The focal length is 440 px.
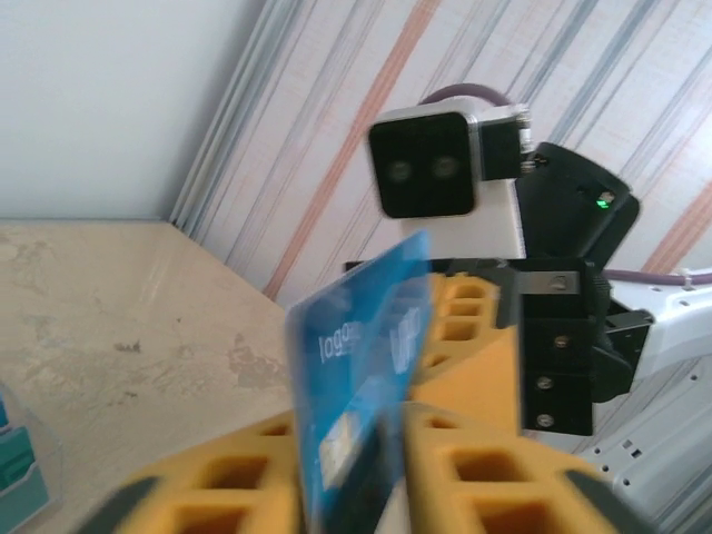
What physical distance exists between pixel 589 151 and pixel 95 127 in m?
0.788

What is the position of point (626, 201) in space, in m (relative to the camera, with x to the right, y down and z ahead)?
(0.151, -0.034, 0.236)

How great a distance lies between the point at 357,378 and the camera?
0.079 metres

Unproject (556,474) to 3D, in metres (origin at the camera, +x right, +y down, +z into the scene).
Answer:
(0.030, 0.030, 0.062)

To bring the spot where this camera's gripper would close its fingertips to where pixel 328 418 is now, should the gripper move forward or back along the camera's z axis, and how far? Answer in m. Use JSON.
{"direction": "back", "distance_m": 0.026}

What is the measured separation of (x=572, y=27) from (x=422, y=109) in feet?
2.060

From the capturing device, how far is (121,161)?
79.2 cm

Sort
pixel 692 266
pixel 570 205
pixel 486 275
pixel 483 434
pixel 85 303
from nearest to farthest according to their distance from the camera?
pixel 483 434 < pixel 486 275 < pixel 570 205 < pixel 85 303 < pixel 692 266

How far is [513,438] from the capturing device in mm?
73

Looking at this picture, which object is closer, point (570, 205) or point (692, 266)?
point (570, 205)

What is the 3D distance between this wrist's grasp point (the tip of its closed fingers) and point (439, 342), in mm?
41

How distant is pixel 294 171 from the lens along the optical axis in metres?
0.834

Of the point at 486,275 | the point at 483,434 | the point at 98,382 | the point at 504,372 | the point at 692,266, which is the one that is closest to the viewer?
the point at 483,434

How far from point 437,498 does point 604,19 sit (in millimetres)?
771

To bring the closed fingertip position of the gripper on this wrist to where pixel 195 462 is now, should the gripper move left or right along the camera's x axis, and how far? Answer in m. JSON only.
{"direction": "left", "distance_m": 0.026}

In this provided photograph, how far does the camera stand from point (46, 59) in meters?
0.591

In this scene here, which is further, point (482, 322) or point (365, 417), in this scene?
point (482, 322)

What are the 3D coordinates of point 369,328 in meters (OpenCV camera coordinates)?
(0.004, 0.013, 0.086)

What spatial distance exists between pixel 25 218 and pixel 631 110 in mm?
956

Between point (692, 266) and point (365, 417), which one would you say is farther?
point (692, 266)

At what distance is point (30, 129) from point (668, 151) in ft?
3.036

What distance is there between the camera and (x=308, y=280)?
0.839 m

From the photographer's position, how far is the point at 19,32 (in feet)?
1.804

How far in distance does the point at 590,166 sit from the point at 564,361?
0.373 feet

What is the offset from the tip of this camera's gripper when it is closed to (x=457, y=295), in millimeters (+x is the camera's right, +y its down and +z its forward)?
(36, -23, 58)

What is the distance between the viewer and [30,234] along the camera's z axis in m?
0.587

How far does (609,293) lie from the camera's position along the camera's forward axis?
17.9 cm
